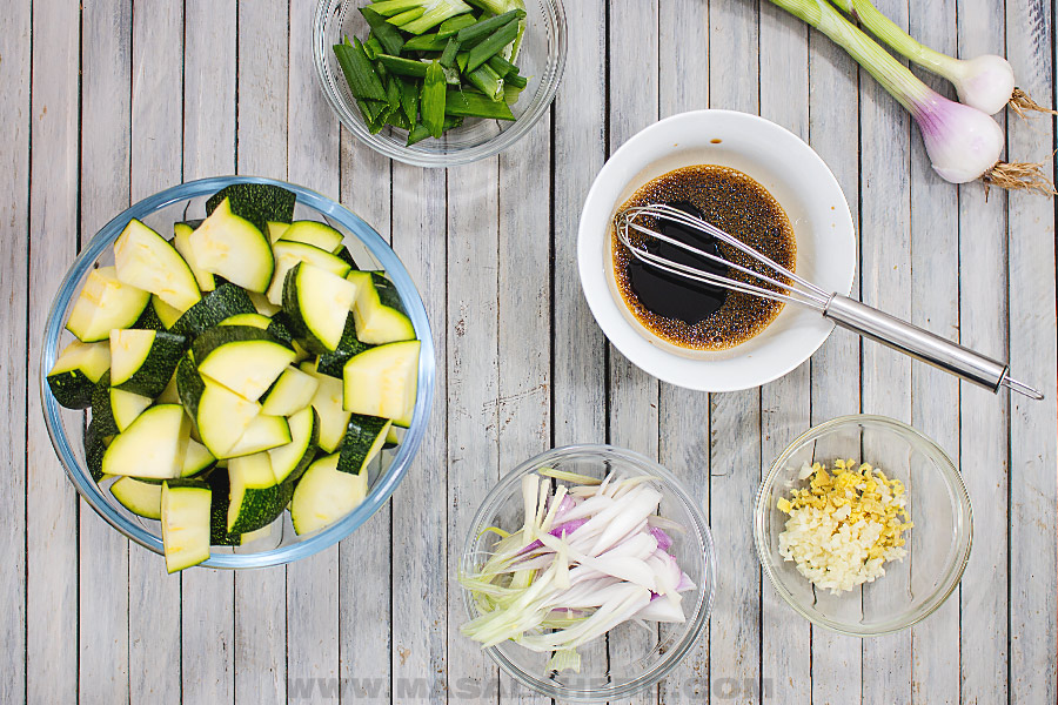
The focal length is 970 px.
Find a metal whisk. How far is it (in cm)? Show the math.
Pixel: (812, 300)
Endpoints: (615, 219), (1042, 395)
Apparent span = √((1042 - 615)² + (395 - 219)²) = 462 px
Actual span ≈ 22.5 cm
Distance = focal length × actual span / apparent span = 970 × 22.5 / 462 = 47.2 cm
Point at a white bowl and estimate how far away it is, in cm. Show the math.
Pixel: (782, 183)
Endpoints: (707, 390), (735, 113)
Apparent span = √((735 - 707)² + (390 - 113)²) = 278 px
Actual span ≈ 14.0 cm
Distance = focal length × actual span / apparent span = 970 × 14.0 / 278 = 48.8 cm
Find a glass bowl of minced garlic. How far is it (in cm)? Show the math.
Pixel: (864, 525)
Endpoints: (824, 424), (902, 629)
Apparent span = √((902 - 824)² + (629 - 424)²) = 219 px
Actual span ≈ 11.9 cm
Distance = focal length × actual span / apparent span = 970 × 11.9 / 219 = 52.7 cm
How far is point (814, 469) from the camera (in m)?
0.530
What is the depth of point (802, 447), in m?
0.529
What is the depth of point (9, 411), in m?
0.532
